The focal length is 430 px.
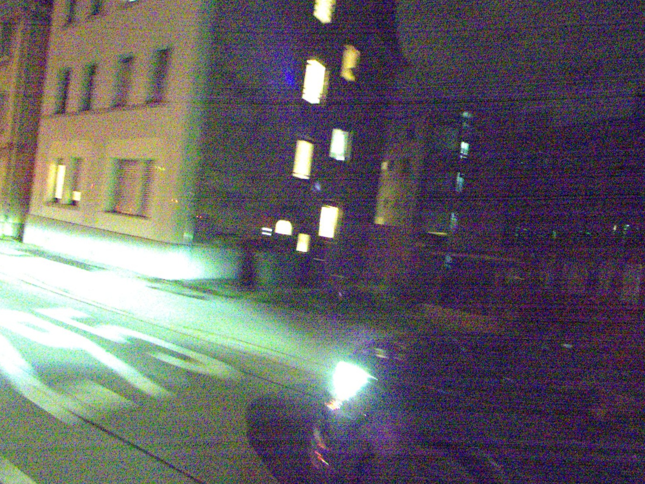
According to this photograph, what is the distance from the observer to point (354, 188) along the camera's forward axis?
1842cm

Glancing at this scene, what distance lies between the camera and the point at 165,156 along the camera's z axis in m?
11.7

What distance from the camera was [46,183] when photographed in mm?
15936

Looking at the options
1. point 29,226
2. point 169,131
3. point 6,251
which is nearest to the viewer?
point 169,131

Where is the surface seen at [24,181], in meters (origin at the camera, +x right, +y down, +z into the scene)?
(-13.12, -2.55, 18.79)

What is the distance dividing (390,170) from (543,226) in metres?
25.2

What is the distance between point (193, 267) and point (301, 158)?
6922 mm

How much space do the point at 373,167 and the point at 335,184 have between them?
3065mm

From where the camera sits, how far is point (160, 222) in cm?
1168

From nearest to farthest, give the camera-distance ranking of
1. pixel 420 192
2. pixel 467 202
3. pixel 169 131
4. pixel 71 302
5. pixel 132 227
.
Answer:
pixel 71 302
pixel 169 131
pixel 132 227
pixel 467 202
pixel 420 192

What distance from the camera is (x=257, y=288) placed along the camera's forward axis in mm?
11448

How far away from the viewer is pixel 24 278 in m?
9.33

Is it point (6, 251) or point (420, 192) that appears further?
point (420, 192)

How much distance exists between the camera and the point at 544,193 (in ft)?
171

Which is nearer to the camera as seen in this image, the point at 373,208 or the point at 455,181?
the point at 373,208

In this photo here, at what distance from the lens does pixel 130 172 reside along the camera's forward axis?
13.2 m

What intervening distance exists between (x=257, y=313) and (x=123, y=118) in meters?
8.47

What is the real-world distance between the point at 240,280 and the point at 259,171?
3409 mm

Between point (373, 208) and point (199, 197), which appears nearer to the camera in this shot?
point (199, 197)

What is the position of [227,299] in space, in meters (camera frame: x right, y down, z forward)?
(-2.04, 1.20, 9.18)

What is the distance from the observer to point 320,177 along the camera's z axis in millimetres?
16426

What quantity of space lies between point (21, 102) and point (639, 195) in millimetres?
58807

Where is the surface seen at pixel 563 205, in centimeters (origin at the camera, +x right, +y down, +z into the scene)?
(2794, -412, 5015)
